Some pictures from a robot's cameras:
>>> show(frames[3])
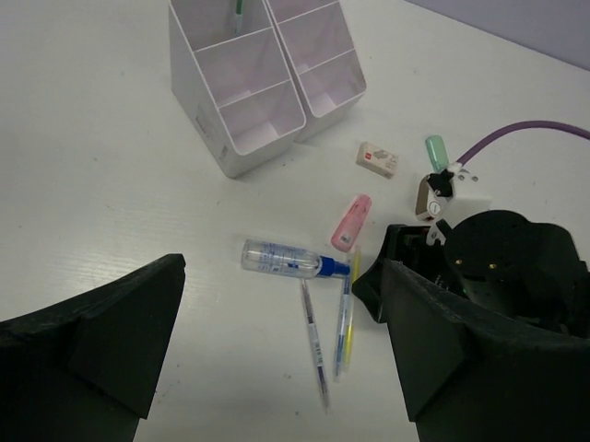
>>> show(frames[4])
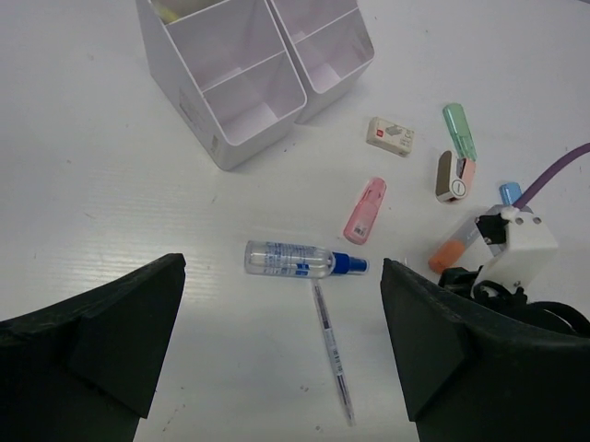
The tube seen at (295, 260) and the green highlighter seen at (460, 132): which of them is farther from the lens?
the green highlighter
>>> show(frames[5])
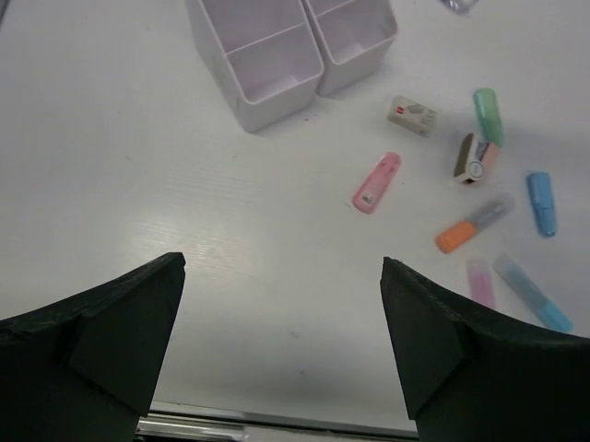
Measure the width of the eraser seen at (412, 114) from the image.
0.035 m
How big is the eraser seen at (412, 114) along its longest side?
0.057 m
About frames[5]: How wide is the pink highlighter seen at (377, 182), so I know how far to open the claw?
0.028 m
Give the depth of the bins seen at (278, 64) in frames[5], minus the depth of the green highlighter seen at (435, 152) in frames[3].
-0.137 m
